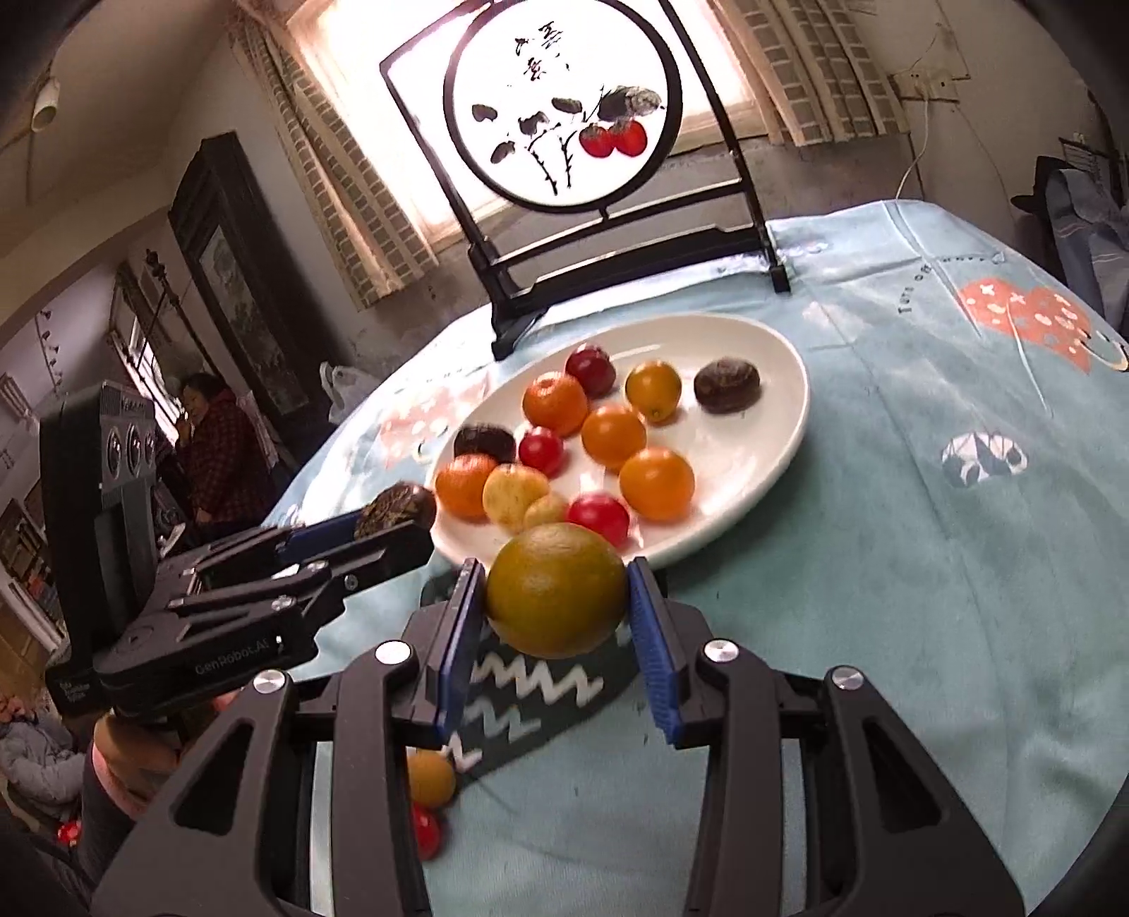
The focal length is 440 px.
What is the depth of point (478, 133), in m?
0.429
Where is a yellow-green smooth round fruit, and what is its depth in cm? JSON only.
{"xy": [558, 580], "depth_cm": 10.9}
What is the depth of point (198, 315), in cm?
147.0
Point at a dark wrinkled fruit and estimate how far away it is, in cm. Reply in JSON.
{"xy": [727, 386], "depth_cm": 24.7}
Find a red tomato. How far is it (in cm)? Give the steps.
Position in the image: (601, 513)
Opposite edges: (574, 499), (628, 529)
Span in the image = √((628 - 574)² + (529 - 499)²) = 62 px
True span ≈ 3.0 cm
Distance from the camera = focal length × true span / span in the image = 440 × 3.0 / 62 = 21.3 cm
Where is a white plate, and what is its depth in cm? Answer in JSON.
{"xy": [739, 453], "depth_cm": 22.5}
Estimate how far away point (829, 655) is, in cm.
12.8
